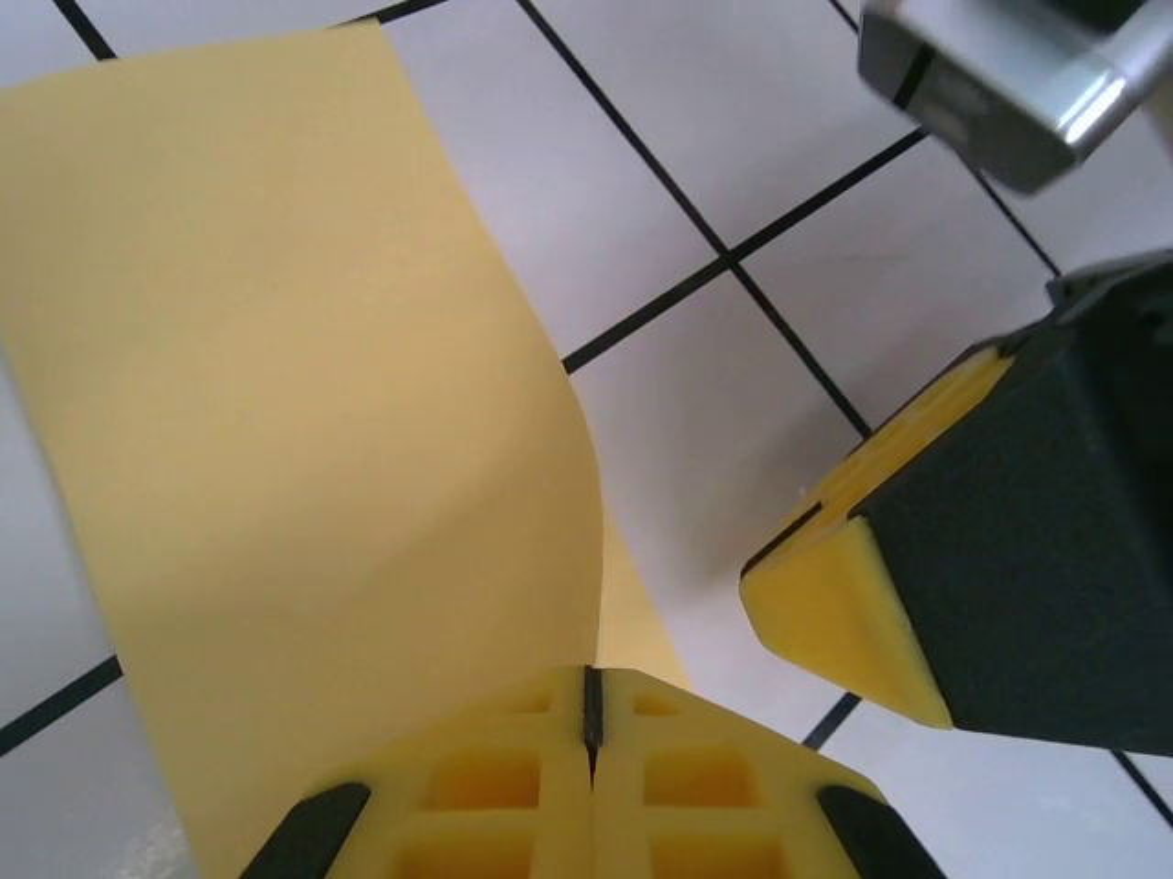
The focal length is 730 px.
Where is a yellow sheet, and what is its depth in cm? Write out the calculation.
Pixel: (306, 420)
Opposite edges: (66, 503), (536, 321)
Apparent span = √((536 - 66)² + (503 - 321)²) = 504 px
True span ≈ 10.0 cm
Distance from the camera = focal length · true span / apparent span = 730 · 10.0 / 504 = 14.5 cm
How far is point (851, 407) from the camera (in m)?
0.19
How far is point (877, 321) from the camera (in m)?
0.20
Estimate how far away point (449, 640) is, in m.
0.14
